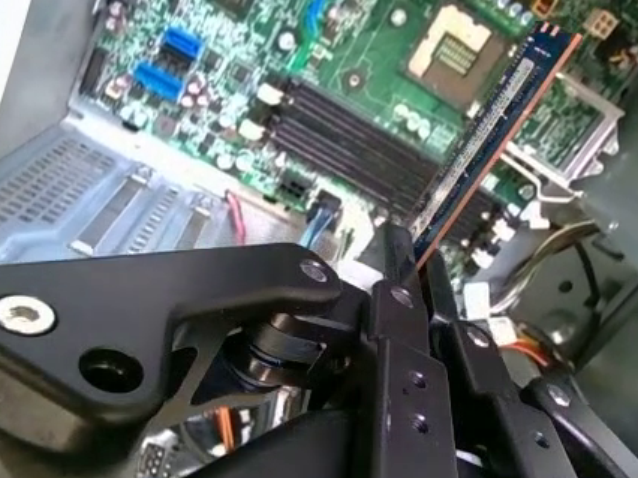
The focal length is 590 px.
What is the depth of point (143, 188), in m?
0.308
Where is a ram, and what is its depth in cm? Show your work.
Pixel: (499, 135)
Edge pixels: (413, 238), (559, 30)
Apparent span = √((559 − 413)² + (238 − 30)²) = 254 px
True span ≈ 5.8 cm
Distance = focal length × true span ÷ apparent span = 590 × 5.8 ÷ 254 = 13.5 cm
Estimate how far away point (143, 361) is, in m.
0.071
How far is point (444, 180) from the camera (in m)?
0.147
